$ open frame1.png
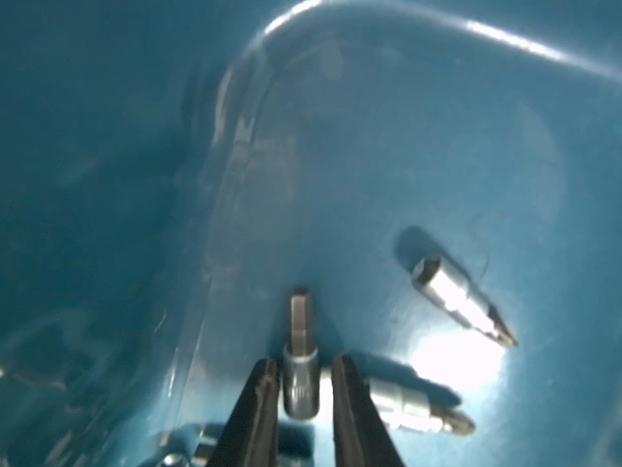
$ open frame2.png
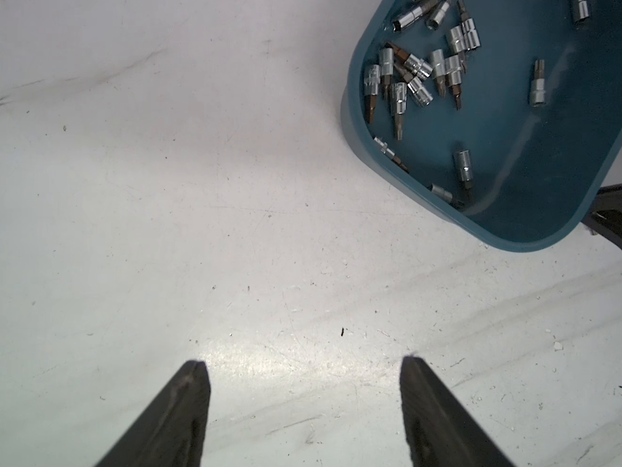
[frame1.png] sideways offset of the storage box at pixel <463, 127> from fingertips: right 4.4 centimetres
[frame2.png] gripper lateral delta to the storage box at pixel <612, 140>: right 19.4 centimetres
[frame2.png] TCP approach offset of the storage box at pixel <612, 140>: 12.0 centimetres
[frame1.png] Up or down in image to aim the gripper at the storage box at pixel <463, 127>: up
